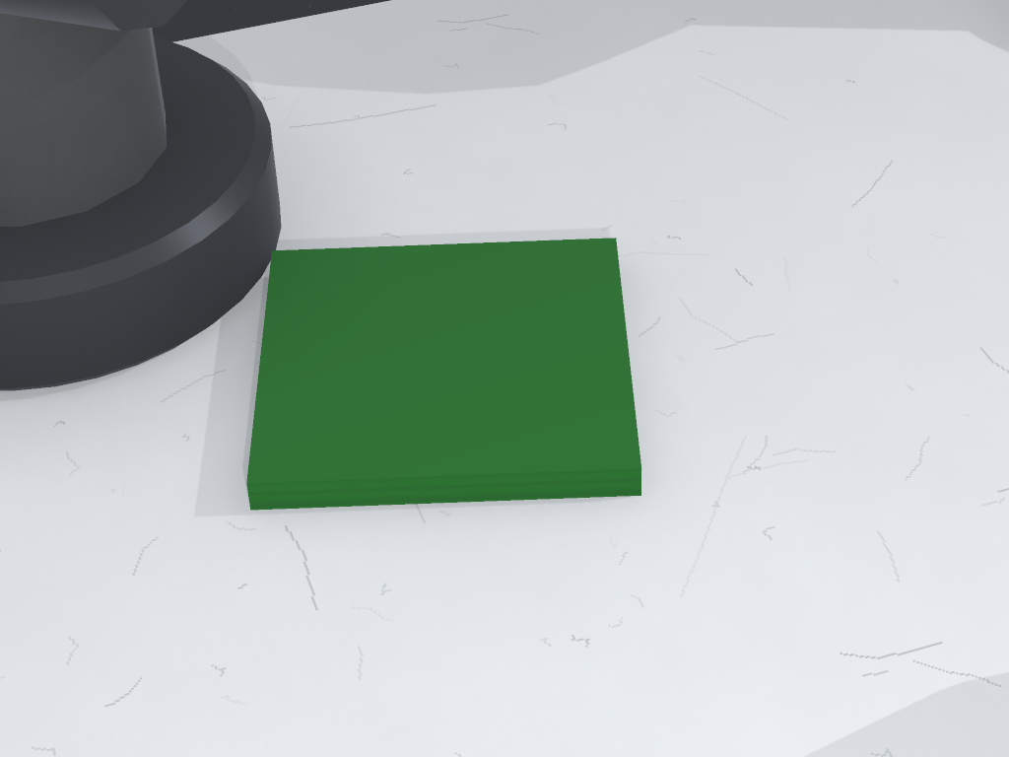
The depth of pixel 26,220 is 0.533m.
The 3D distance between the tile seen at 443,377 and pixel 225,135 comes to 0.099m.
A straight line from pixel 70,558 to pixel 713,523 would be 0.153m long.
